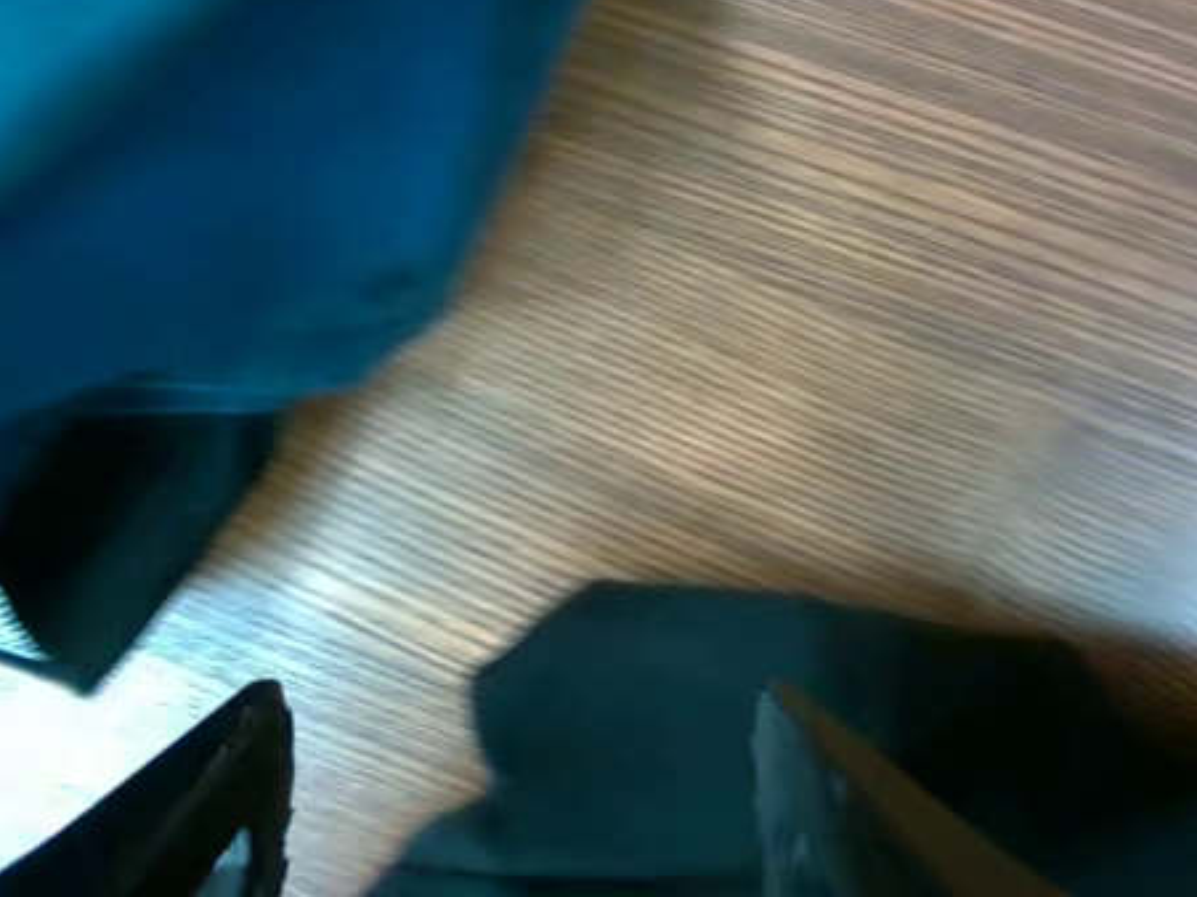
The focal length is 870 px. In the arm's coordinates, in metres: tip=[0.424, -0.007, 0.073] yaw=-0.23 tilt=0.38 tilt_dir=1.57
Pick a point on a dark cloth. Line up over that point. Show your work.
Dark cloth: at (619, 805)
Going straight down, the gripper lands at: (560, 551)
Offset right in the image ≈ 0.014 m
Offset up in the image ≈ -0.054 m
Image right, in the arm's axes = (cos(yaw), sin(yaw)) = (cos(-0.23), sin(-0.23)) = (0.974, -0.228)
Image up, in the arm's axes = (-sin(yaw), cos(yaw)) = (0.228, 0.974)
Move = offset right * image right + offset up * image up = 0.014 * (0.974, -0.228) + (-0.054) * (0.228, 0.974) = (0.001, -0.056) m
New position = tip + move = (0.424, -0.007) + (0.001, -0.056) = (0.425, -0.063) m
Distance to move = sqrt(0.001^2 + (-0.056)^2) = 0.056 m
Already lined up (within 0.02 m)? 0.056 >= 0.02, so no
